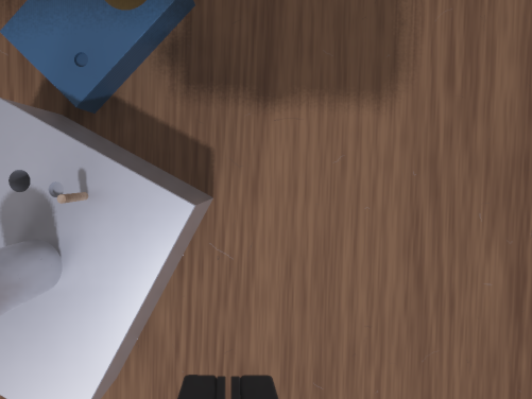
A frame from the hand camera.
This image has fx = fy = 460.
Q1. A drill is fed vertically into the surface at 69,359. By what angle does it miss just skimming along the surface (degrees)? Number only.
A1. 90

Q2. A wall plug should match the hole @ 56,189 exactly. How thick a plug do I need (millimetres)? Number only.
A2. 8

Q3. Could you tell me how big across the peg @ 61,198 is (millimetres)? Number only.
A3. 4

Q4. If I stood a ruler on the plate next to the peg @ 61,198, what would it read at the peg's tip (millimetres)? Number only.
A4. 27

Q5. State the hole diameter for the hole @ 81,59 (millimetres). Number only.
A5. 9

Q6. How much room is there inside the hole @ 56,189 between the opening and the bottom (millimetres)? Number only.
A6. 5

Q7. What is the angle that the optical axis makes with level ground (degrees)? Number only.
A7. 87

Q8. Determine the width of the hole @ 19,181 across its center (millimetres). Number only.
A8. 12

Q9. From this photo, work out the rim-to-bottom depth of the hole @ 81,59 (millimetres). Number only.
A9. 3

